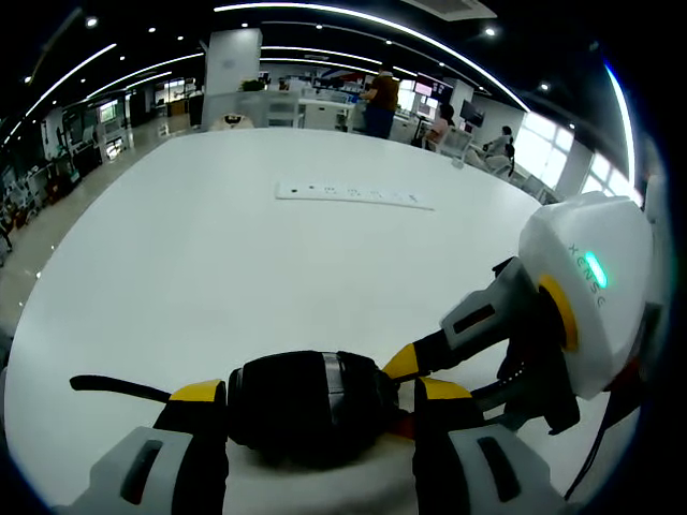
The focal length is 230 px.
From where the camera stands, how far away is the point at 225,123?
3.579 ft

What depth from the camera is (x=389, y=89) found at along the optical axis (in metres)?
2.015

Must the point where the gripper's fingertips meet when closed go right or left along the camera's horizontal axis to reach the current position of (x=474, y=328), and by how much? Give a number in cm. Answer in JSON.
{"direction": "right", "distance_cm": 8.0}

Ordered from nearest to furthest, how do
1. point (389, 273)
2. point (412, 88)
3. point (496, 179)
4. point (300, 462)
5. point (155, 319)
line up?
point (300, 462), point (155, 319), point (389, 273), point (496, 179), point (412, 88)

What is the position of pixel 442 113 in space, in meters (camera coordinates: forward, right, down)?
(2.286, 1.551, -2.206)

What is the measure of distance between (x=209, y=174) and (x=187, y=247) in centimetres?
23.4

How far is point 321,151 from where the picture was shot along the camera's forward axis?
0.547 metres

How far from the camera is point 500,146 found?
96.72 inches

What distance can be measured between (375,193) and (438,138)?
9.575 ft

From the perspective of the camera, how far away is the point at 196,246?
23.9cm

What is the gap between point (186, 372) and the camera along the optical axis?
0.466 feet

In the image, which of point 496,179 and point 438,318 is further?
point 496,179

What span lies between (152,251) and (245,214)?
139 mm

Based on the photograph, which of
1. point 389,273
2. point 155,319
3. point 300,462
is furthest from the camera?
point 389,273

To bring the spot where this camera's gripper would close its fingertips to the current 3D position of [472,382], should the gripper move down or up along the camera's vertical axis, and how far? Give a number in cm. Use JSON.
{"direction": "down", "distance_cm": 4.7}

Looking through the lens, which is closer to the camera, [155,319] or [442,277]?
[155,319]

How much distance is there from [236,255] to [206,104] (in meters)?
1.473

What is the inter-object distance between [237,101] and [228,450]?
1627 millimetres

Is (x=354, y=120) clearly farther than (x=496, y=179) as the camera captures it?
Yes

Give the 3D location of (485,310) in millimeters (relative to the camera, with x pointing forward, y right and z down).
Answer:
(108, 89, 22)

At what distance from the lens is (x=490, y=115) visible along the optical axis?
3.304 metres

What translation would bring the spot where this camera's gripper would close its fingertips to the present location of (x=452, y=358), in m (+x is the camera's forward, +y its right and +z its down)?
(0.003, 0.072, -0.005)

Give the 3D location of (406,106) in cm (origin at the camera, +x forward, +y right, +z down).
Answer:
(304.4, 132.7, -290.9)

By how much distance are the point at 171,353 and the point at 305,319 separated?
12.5cm

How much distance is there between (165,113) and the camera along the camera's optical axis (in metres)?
3.411

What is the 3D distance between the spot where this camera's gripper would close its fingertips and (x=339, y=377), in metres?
0.041

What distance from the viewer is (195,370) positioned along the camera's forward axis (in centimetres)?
14.5
